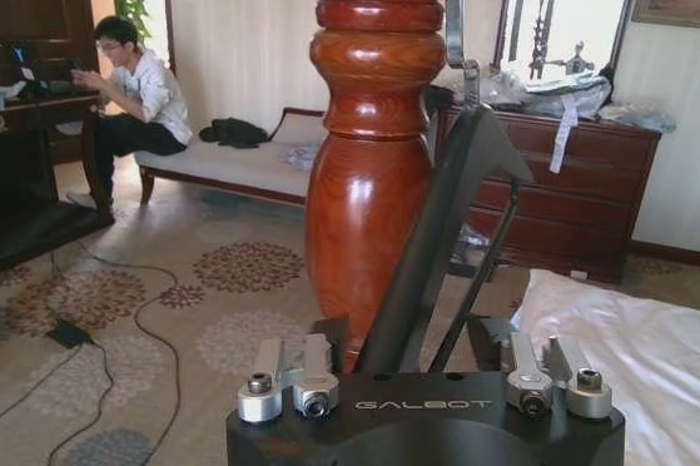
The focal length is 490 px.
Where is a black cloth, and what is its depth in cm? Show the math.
Position in the image: (122, 134)
Opposite edges: (97, 163), (158, 123)
Span in pixels = sqrt((158 - 97)^2 + (163 - 123)^2) = 73 px
Real span ≈ 42.6 cm
Depth = focal length * real span / span in pixels = 490 * 42.6 / 73 = 285.9 cm
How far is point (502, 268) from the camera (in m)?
2.930
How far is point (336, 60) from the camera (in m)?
0.248
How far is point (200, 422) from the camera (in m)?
1.667
